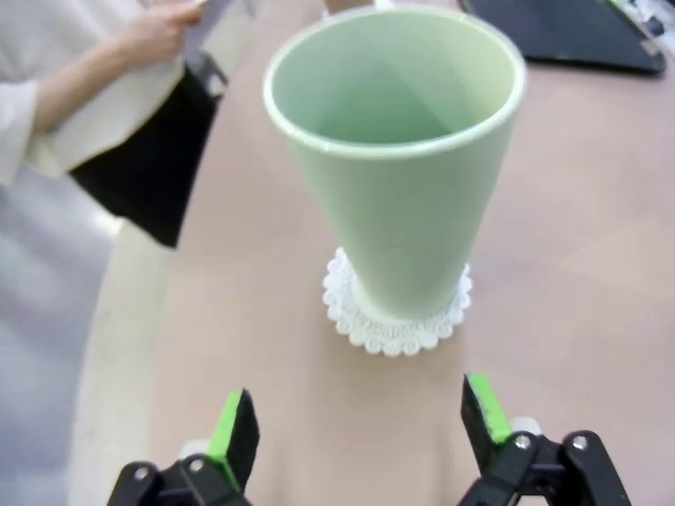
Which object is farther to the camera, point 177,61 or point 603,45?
point 177,61

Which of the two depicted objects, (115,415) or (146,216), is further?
(115,415)

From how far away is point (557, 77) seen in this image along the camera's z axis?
32.3 centimetres

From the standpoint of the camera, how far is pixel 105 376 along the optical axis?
130.0cm

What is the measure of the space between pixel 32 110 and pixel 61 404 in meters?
1.425

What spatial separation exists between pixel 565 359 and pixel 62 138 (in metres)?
0.619

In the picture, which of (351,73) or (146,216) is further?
(146,216)

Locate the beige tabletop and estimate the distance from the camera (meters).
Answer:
(591, 285), 0.223 meters

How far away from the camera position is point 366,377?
0.228 meters

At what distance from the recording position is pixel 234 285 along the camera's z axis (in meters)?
0.276

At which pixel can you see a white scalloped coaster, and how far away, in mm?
(396,322), 240 mm

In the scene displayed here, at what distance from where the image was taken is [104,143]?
472mm

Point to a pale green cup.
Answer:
(396, 179)

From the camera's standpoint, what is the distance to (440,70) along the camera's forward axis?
0.149 m

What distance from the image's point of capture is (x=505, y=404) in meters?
0.203

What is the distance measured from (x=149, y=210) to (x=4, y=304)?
167.6 centimetres

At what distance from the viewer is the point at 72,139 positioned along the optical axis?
17.18 inches

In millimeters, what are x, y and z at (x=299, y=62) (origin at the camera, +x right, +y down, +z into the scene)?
(-14, -75, 134)

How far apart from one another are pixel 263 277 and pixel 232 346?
5.4 centimetres

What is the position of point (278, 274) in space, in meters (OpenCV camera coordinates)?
(-0.041, 0.011, 0.273)
